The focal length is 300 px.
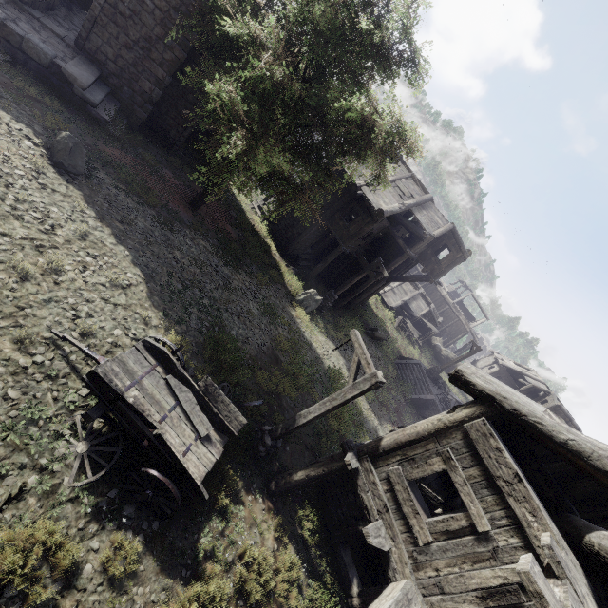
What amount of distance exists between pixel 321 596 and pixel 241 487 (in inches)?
119

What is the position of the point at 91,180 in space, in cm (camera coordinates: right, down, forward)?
(-694, -405, 994)

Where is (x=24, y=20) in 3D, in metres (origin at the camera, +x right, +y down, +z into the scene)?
(-10.28, -10.42, 11.17)

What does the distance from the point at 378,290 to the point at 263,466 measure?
19614 millimetres

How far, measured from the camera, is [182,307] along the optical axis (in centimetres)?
979

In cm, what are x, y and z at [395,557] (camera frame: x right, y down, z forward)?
(184, 507, 609)

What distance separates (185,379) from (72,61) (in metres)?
13.9

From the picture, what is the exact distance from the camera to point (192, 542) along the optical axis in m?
5.94

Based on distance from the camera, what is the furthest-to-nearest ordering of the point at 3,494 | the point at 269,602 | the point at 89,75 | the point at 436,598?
the point at 89,75, the point at 269,602, the point at 436,598, the point at 3,494

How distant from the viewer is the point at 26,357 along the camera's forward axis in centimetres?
550

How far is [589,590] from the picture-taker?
446cm

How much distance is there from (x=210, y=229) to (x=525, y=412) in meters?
13.8

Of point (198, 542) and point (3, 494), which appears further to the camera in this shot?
point (198, 542)

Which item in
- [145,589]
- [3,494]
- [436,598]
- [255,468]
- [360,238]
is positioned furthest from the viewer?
[360,238]

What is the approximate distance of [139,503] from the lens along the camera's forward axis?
5.58 metres

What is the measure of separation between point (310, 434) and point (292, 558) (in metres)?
4.11

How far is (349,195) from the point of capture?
728 inches

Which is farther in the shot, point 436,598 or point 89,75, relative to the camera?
point 89,75

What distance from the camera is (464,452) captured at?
589 cm

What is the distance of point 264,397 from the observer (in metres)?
10.4

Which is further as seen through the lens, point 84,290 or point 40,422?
point 84,290

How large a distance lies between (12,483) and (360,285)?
1925cm

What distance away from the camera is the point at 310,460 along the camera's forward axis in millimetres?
10469
